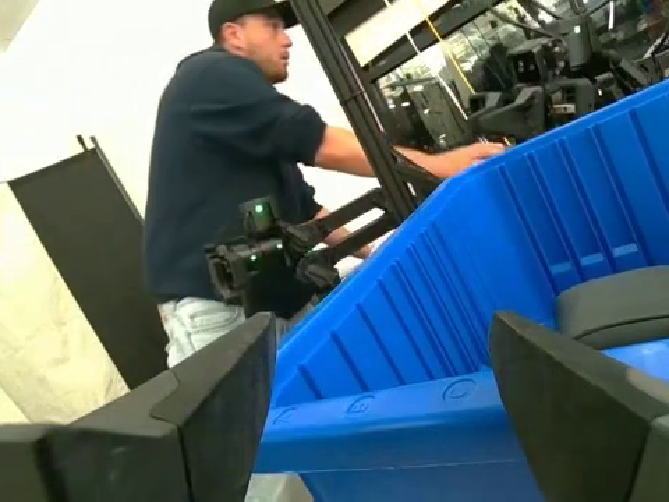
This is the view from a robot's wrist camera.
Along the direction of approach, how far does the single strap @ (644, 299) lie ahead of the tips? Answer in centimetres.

15.7

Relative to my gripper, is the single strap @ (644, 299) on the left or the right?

right

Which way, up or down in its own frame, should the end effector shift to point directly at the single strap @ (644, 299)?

down

